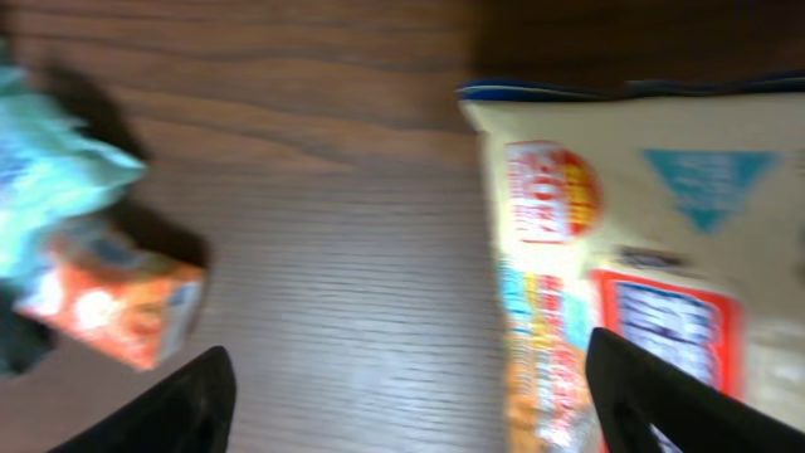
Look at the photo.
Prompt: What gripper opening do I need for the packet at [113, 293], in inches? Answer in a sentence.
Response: Width-wise, the packet at [113, 293] comes in at 2.0 inches.

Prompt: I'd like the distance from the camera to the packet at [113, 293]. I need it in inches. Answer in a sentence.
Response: The packet at [113, 293] sits 7.4 inches from the camera.

